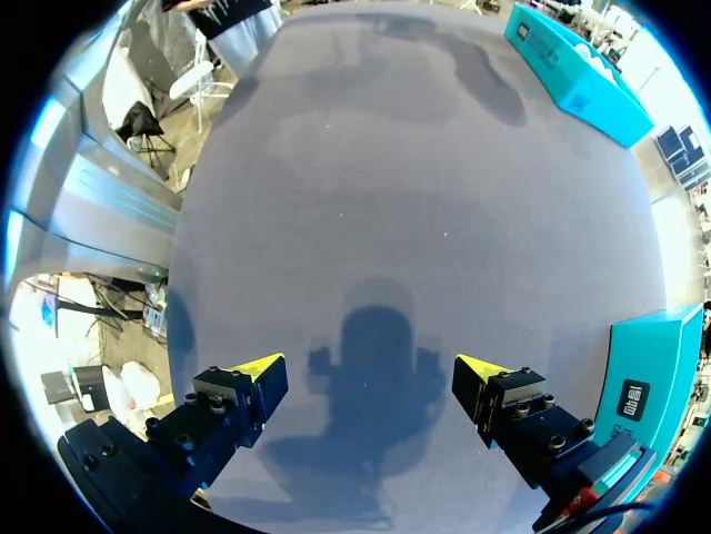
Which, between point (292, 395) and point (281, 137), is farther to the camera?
point (281, 137)

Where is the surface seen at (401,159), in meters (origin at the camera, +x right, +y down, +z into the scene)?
(0.035, -0.131, 0.245)

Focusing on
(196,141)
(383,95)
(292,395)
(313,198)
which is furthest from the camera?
(196,141)

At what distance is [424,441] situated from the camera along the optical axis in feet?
0.654

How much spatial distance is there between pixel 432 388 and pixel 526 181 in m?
0.271

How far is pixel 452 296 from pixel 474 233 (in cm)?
7.2

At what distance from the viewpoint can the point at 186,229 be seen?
0.247m

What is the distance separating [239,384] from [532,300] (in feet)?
0.889

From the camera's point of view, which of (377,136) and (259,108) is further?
(259,108)

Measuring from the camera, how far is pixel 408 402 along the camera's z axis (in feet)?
0.681

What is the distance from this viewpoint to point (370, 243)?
0.232 m

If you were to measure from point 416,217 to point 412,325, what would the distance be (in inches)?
4.29

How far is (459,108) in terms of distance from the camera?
0.836 feet

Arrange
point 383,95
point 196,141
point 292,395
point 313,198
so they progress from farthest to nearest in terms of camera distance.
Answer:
1. point 196,141
2. point 383,95
3. point 313,198
4. point 292,395

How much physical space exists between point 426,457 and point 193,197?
1.483 ft

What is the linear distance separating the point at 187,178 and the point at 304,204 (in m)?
0.983

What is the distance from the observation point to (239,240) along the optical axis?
0.240 m

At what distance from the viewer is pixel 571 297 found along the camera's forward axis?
0.211 metres

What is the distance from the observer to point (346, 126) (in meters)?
0.256

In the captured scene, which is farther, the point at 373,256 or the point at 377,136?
the point at 377,136

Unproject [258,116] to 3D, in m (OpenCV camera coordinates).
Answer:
(-0.174, -0.243, 0.270)

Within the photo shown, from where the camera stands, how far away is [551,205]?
229 mm

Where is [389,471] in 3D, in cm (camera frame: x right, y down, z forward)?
(2.1, 22.3, 19.5)
